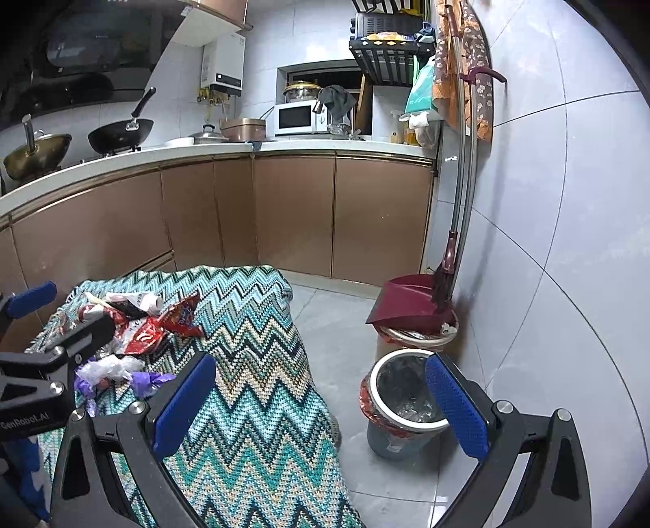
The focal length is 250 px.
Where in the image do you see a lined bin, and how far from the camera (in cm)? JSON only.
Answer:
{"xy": [406, 402], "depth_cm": 66.7}

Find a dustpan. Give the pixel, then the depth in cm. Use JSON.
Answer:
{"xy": [410, 303], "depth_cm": 77.0}

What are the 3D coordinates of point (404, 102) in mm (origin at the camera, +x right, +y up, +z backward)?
(532, 1163, -1232)

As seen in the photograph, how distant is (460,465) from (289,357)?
20.62 inches

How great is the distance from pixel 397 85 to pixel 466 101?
0.93 metres

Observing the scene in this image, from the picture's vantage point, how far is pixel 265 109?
151.9 centimetres

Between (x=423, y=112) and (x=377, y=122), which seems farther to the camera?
(x=377, y=122)

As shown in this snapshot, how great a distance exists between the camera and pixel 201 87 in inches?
45.84

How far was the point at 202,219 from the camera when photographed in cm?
95.6

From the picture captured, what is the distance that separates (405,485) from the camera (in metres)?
0.49

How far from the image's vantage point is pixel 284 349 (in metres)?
0.34

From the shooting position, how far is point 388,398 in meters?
0.64

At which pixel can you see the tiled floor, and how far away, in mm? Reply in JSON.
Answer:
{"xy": [337, 337], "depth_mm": 1074}

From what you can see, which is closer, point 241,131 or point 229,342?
point 229,342

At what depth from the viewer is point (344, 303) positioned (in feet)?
4.29

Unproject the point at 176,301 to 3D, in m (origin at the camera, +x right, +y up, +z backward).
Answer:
(-0.293, -0.037, -0.447)

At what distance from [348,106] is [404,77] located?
0.40 m

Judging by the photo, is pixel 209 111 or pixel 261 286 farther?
pixel 209 111

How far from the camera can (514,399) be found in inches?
12.36

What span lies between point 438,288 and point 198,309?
1.822 feet
